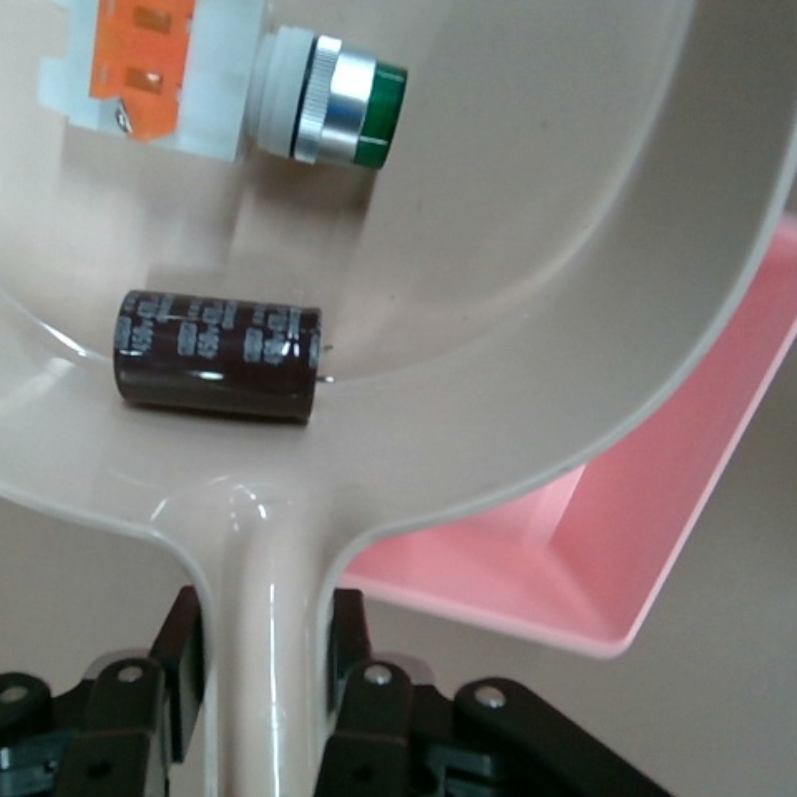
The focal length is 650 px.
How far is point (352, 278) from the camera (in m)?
0.181
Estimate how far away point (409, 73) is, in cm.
16.4
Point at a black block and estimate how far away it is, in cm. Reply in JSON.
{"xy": [216, 354], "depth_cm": 16.3}
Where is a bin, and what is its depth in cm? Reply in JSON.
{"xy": [636, 532], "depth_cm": 37.9}
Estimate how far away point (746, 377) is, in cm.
33.4
